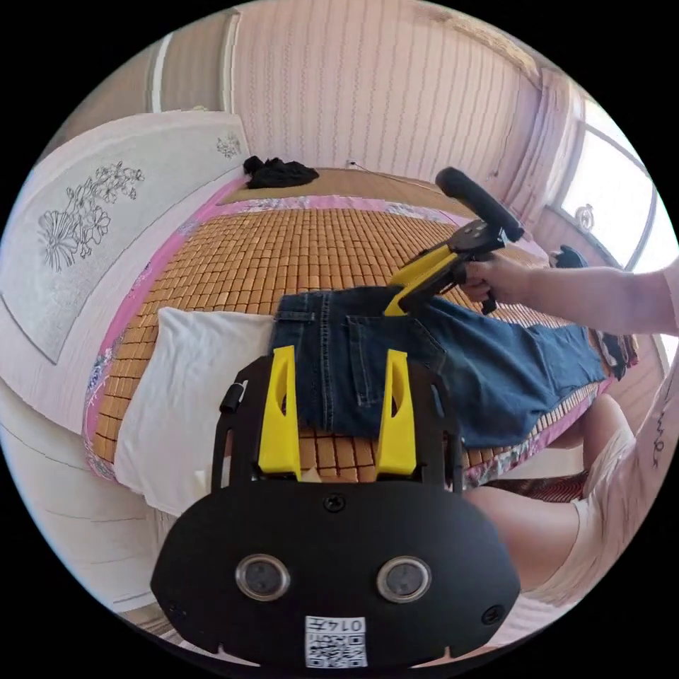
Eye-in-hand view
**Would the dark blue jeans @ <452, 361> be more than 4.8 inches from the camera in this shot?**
yes

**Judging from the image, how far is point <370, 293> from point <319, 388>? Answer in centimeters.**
Approximately 18.6 centimeters.

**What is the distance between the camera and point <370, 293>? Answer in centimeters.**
Roughly 33.8 centimeters.

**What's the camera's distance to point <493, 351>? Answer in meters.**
0.315 meters from the camera.

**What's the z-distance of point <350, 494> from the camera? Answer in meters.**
0.048 meters or so.

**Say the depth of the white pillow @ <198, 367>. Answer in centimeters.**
The camera is 26.3 centimeters from the white pillow @ <198, 367>.

